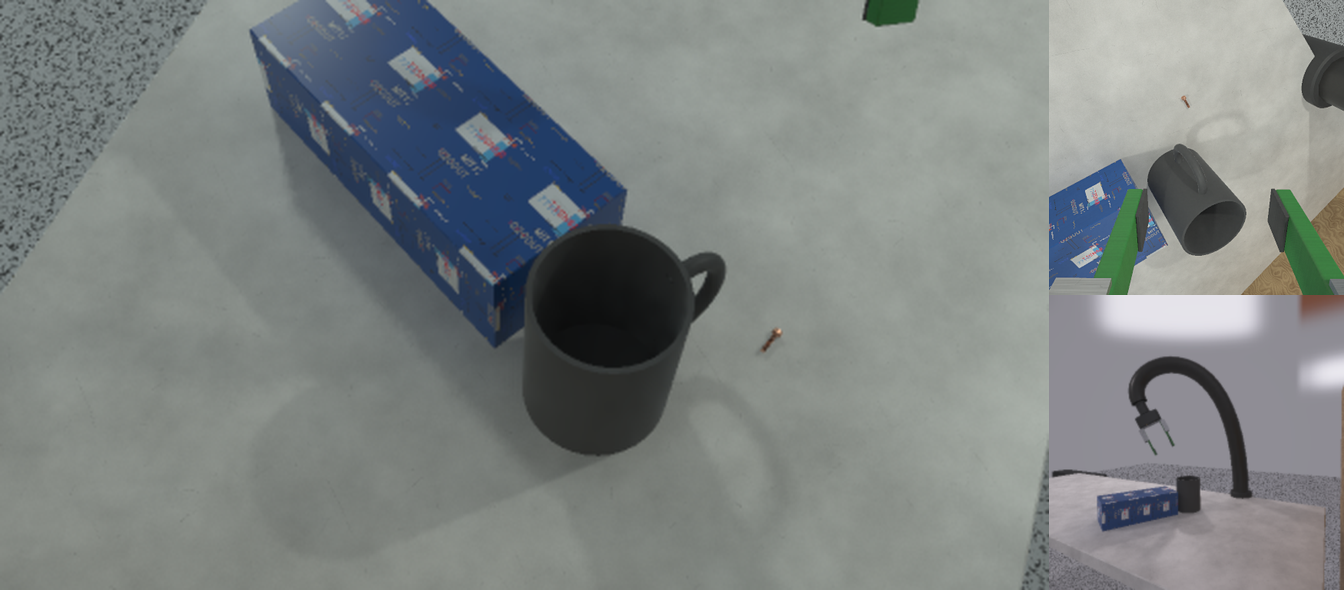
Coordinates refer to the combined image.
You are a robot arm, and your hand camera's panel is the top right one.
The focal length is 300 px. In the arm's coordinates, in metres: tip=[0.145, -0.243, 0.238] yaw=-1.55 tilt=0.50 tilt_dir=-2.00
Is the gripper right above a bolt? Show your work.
Bolt: pixel (1184, 98)
Spot straight below the gripper: (1117, 84)
Error right in the image ~ 0.073 m
Error up in the image ~ -0.029 m
Image right, in the arm's axes = (cos(yaw), sin(yaw)) = (cos(-1.55), sin(-1.55)) = (0.021, -1.000)
Image up, in the arm's axes = (-sin(yaw), cos(yaw)) = (1.000, 0.021)
Move = error right * image right + error up * image up = 0.073 * (0.021, -1.000) + (-0.029) * (1.000, 0.021) = (-0.027, -0.074) m
New position = tip + move = (0.145, -0.243) + (-0.027, -0.074) = (0.118, -0.317) m
Length of the move = sqrt((-0.027)**2 + (-0.074)**2) = 0.079 m
Lined up (within 0.02 m)? 0.079 >= 0.02, so no
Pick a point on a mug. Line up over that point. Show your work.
Mug: pixel (1192, 199)
Spot straight below the gripper: (1117, 84)
Error right in the image ~ 0.042 m
Error up in the image ~ -0.104 m
Image right, in the arm's axes = (cos(yaw), sin(yaw)) = (cos(-1.55), sin(-1.55)) = (0.021, -1.000)
Image up, in the arm's axes = (-sin(yaw), cos(yaw)) = (1.000, 0.021)
Move = error right * image right + error up * image up = 0.042 * (0.021, -1.000) + (-0.104) * (1.000, 0.021) = (-0.103, -0.044) m
New position = tip + move = (0.145, -0.243) + (-0.103, -0.044) = (0.042, -0.287) m
Length of the move = sqrt((-0.103)**2 + (-0.044)**2) = 0.112 m
Lined up already (within 0.02 m)? 0.112 >= 0.02, so no
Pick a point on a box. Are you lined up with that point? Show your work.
Box: pixel (1063, 235)
Spot straight below the gripper: (1117, 84)
Error right in the image ~ -0.087 m
Error up in the image ~ -0.115 m
Image right, in the arm's axes = (cos(yaw), sin(yaw)) = (cos(-1.55), sin(-1.55)) = (0.021, -1.000)
Image up, in the arm's axes = (-sin(yaw), cos(yaw)) = (1.000, 0.021)
Move = error right * image right + error up * image up = -0.087 * (0.021, -1.000) + (-0.115) * (1.000, 0.021) = (-0.117, 0.085) m
New position = tip + move = (0.145, -0.243) + (-0.117, 0.085) = (0.028, -0.158) m
Length of the move = sqrt((-0.117)**2 + 0.085**2) = 0.145 m
Lined up (within 0.02 m)? 0.145 >= 0.02, so no
